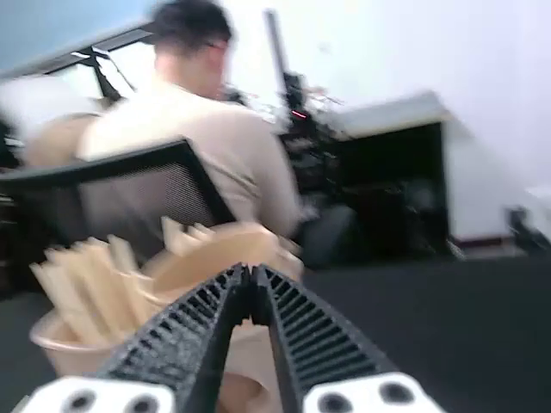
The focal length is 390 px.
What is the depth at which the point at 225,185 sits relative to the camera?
0.656m

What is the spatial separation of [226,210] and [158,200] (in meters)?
0.113

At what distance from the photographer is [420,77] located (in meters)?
1.491

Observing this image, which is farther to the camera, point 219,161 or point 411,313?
point 219,161

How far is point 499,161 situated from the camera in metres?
1.500

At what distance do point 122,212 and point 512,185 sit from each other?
1.465m

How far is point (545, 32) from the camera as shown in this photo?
1.299 m

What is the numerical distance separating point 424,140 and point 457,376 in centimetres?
122.2

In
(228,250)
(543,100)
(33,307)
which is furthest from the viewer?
(543,100)

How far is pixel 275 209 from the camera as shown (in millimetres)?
755

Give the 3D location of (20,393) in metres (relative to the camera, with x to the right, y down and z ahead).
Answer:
(-0.275, 0.210, 0.426)

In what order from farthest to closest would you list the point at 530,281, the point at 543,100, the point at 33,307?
the point at 543,100 → the point at 33,307 → the point at 530,281

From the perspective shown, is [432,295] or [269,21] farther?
[269,21]

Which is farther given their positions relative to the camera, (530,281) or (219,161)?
(219,161)

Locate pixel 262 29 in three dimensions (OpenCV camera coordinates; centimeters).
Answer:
(-3.7, -72.1, 163.7)

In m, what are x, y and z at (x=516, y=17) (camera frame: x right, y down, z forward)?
(0.824, -0.622, 1.311)

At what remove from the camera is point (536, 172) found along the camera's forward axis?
4.828 feet

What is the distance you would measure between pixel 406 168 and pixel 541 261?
43.91 inches

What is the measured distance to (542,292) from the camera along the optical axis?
1.130 ft

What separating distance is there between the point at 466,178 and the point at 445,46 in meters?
0.512

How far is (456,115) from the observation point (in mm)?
1492

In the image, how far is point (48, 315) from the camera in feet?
1.893

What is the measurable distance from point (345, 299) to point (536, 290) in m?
0.173
